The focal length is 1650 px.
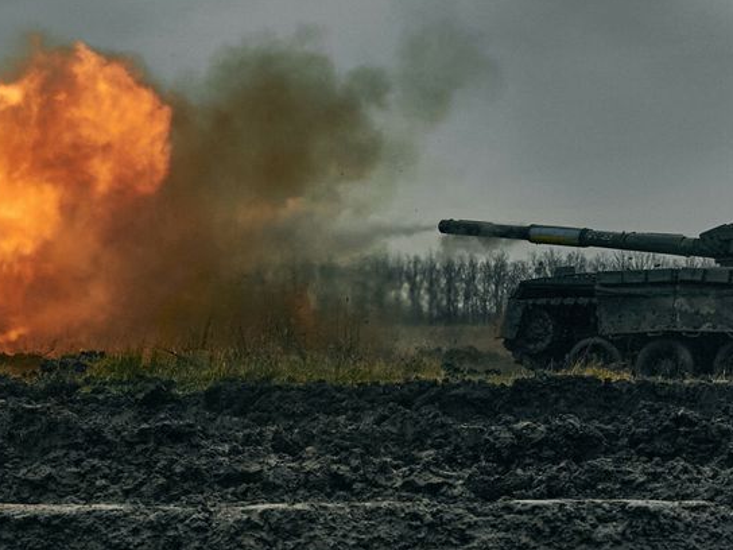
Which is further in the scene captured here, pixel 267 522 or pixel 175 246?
pixel 175 246

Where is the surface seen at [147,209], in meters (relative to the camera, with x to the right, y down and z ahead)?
(-3.23, -0.96, 24.71)

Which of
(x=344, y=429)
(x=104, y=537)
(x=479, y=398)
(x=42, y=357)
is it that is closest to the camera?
(x=104, y=537)

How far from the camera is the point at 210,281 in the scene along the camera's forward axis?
25294mm

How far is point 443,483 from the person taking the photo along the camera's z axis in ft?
32.0

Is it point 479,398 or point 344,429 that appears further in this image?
point 479,398

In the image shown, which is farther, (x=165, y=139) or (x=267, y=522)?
(x=165, y=139)

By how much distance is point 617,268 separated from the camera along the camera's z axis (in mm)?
22623

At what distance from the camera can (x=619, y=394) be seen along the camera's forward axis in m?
15.3

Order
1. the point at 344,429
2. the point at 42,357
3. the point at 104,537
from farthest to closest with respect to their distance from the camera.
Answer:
the point at 42,357, the point at 344,429, the point at 104,537

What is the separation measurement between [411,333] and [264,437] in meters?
14.0

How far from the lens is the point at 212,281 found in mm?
25308

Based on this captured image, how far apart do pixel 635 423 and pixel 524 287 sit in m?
11.8

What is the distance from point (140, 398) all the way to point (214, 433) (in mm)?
2829

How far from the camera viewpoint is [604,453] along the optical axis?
433 inches

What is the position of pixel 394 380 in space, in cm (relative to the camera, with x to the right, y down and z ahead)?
(29, 112, 1743)

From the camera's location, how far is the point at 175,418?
1319 centimetres

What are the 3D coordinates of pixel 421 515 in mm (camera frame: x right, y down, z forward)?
(278, 1227, 8349)

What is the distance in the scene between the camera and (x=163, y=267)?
25047mm

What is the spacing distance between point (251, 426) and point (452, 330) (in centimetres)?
1925

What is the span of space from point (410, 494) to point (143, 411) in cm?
471

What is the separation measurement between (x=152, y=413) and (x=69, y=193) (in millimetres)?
10713

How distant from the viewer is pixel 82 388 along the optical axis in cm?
1684
